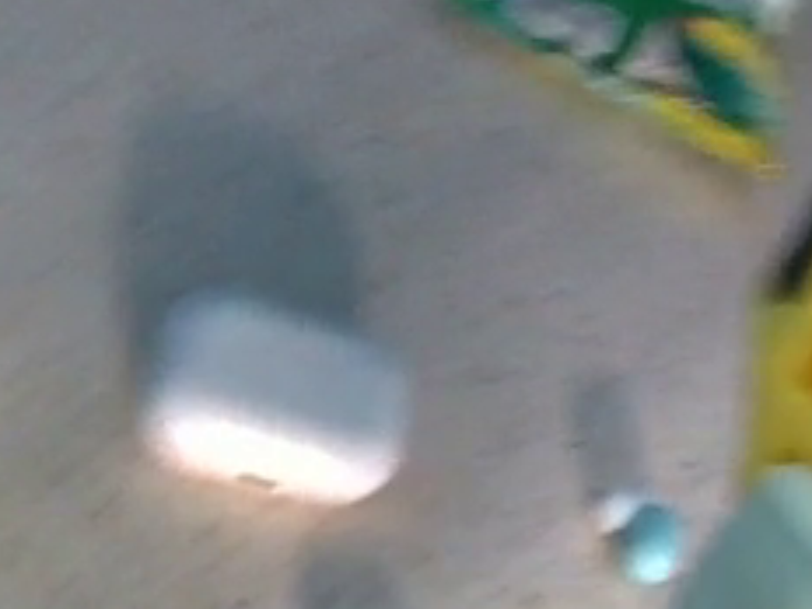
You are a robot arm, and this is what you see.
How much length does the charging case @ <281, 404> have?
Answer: 2.3 inches
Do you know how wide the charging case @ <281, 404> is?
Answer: 1.6 inches
